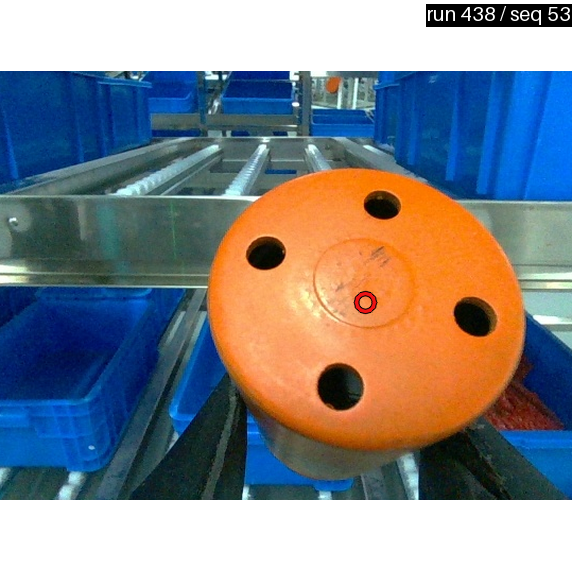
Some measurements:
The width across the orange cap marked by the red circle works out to 1.9 in.
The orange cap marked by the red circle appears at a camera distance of 2.5 in.
